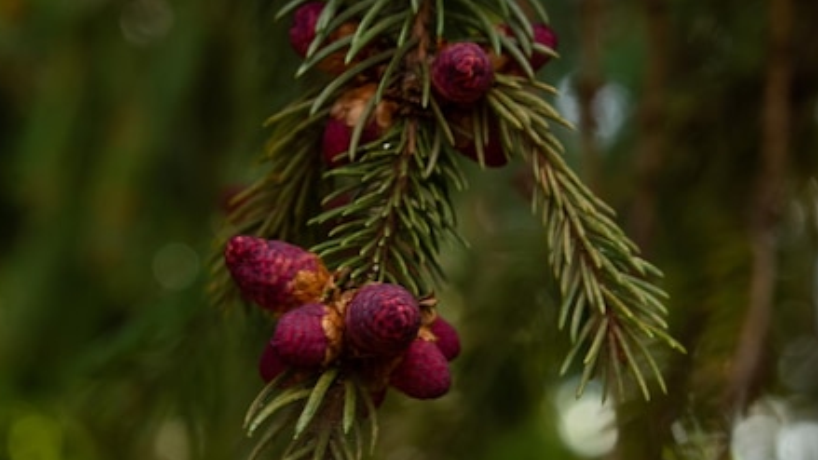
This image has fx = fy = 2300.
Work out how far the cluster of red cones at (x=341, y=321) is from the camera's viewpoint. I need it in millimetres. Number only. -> 426
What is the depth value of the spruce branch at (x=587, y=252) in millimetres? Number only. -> 441
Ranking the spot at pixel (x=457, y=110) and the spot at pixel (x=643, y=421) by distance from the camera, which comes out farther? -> spot at pixel (x=643, y=421)
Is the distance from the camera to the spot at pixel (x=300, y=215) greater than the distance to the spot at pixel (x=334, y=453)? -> Yes
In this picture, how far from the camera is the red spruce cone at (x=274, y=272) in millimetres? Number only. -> 437
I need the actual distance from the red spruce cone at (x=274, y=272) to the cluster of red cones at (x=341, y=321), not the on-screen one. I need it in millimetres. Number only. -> 19
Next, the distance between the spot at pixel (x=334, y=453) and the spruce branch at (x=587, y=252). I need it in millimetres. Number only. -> 63
